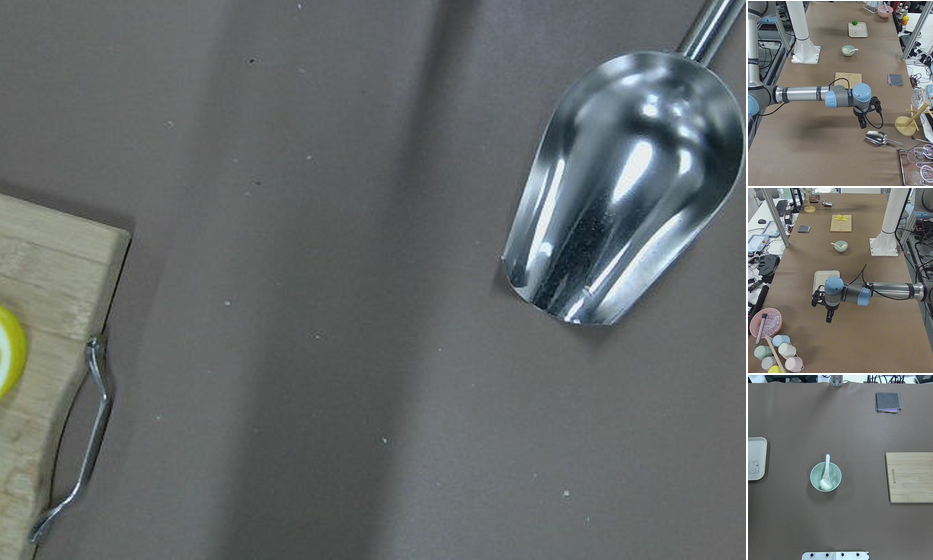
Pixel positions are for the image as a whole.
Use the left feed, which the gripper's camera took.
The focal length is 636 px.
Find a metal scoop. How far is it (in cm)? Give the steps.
Position in the image: (624, 204)
Endpoints: (614, 59), (743, 166)
Size in pixels = sqrt((743 - 614)^2 + (166 - 59)^2) = 168 px
Real size ≈ 8.4 cm
Distance from the camera = focal length * real size / size in pixels = 636 * 8.4 / 168 = 31.8 cm
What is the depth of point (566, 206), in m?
0.340
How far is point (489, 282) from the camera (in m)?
0.363
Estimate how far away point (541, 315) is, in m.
0.361
